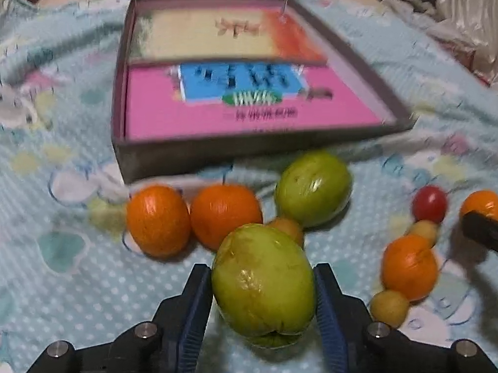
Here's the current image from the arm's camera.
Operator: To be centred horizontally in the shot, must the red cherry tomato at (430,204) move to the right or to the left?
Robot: left
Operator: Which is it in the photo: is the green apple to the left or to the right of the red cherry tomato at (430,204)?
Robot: left
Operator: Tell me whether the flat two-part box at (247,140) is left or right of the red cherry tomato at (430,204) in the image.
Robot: left
